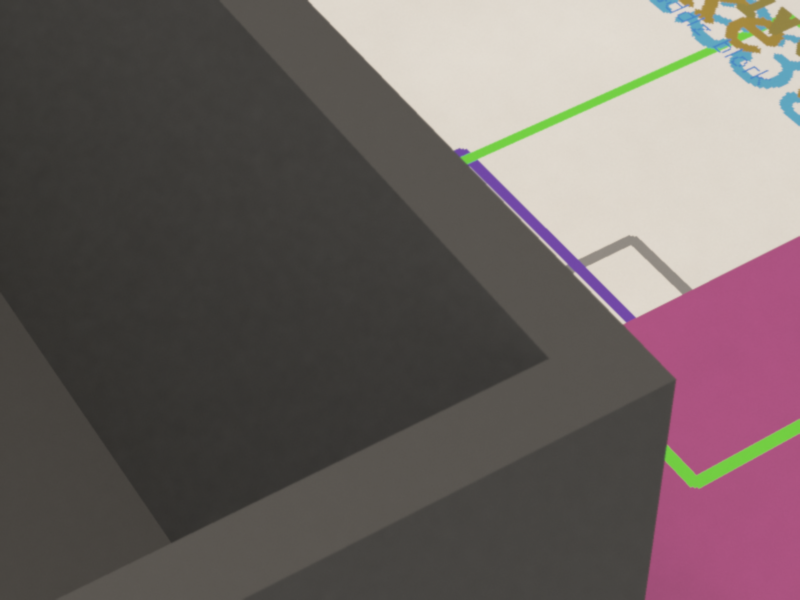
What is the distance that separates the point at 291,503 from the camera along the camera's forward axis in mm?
256

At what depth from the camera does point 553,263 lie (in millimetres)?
286

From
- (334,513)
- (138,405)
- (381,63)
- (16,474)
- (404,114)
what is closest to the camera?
(334,513)

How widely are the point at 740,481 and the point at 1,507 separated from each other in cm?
20.0

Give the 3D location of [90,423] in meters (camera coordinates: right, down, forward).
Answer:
(-0.086, 0.034, 0.549)

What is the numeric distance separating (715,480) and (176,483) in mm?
149

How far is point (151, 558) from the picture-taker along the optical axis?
0.251 m

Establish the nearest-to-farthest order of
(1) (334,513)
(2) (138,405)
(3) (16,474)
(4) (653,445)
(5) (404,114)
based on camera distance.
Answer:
1. (1) (334,513)
2. (4) (653,445)
3. (5) (404,114)
4. (2) (138,405)
5. (3) (16,474)

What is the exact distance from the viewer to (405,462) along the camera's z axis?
26.1 cm

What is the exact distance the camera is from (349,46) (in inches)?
12.64

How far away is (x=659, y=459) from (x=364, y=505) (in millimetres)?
49

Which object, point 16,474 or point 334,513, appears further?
point 16,474

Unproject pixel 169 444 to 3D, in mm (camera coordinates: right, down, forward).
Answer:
(-56, 35, 480)

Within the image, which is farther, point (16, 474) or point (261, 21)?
point (16, 474)

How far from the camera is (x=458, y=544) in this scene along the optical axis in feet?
0.875

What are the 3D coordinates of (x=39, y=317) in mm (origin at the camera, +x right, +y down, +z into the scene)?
(-101, 5, 552)

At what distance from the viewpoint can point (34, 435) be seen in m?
0.547

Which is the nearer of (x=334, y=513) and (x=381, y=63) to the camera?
(x=334, y=513)

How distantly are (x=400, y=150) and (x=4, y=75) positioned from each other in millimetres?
200

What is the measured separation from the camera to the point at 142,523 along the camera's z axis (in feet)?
1.725

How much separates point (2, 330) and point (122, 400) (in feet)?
0.277

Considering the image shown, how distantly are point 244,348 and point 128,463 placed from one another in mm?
143

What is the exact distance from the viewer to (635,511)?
28.8 cm
